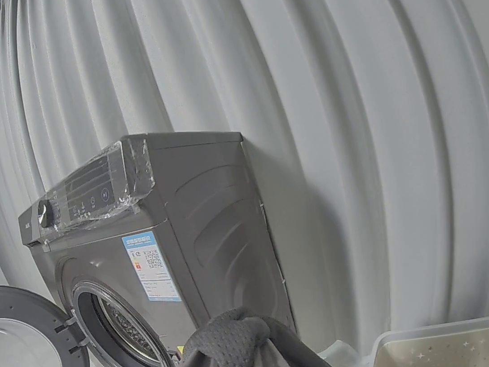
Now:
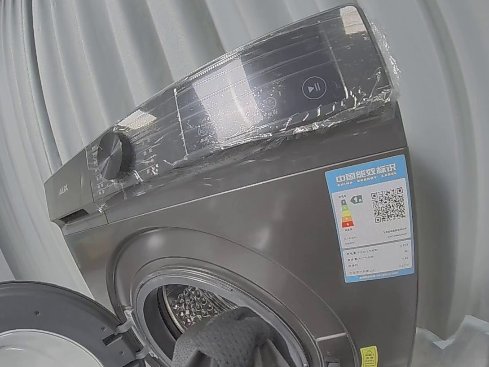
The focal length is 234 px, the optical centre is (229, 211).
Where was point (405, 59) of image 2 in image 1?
[299, 103]
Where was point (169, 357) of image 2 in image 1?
[101, 345]
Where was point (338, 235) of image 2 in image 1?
[136, 272]
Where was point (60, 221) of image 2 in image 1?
[27, 245]
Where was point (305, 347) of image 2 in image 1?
[156, 345]
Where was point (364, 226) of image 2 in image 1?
[145, 269]
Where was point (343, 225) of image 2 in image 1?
[136, 267]
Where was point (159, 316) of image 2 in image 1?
[95, 314]
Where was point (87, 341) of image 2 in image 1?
[45, 330]
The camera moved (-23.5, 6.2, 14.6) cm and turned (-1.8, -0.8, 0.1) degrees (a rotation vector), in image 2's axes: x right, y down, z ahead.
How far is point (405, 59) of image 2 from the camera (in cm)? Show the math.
Same point in image 1: (299, 103)
Lens distortion: too large to triangulate
Depth ≈ 42.3 cm
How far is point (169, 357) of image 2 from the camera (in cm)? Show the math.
Same point in image 1: (101, 345)
Lens distortion: too large to triangulate
Depth ≈ 43.6 cm
